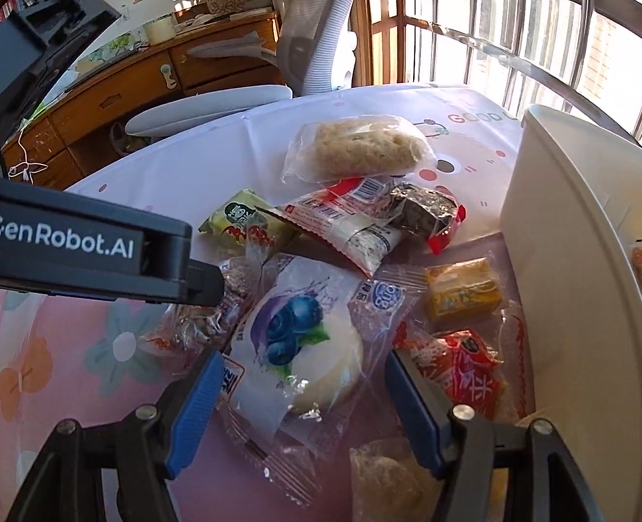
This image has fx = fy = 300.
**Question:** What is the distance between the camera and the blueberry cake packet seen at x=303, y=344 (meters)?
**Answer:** 0.11

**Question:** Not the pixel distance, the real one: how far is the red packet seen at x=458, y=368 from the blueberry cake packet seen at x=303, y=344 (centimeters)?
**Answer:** 6

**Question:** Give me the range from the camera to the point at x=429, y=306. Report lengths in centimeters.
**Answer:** 14

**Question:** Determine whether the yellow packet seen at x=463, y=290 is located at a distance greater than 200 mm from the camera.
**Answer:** no

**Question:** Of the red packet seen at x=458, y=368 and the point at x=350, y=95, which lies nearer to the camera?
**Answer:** red packet seen at x=458, y=368

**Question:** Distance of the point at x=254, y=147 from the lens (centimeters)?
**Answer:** 27

